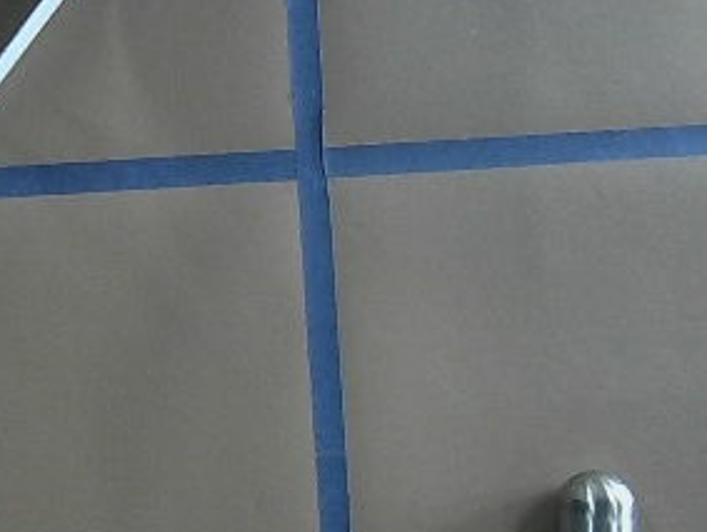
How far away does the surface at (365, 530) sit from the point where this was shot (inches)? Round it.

approximately 14 inches

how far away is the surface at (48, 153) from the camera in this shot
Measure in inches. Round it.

approximately 14 inches

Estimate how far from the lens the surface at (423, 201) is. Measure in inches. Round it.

approximately 15 inches

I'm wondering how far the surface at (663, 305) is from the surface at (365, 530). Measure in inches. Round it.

approximately 5 inches

